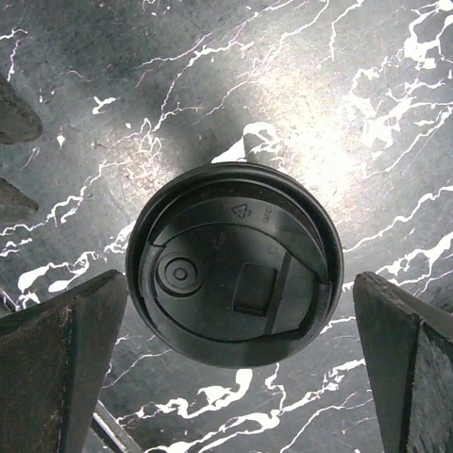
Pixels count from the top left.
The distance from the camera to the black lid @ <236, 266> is 15 centimeters.
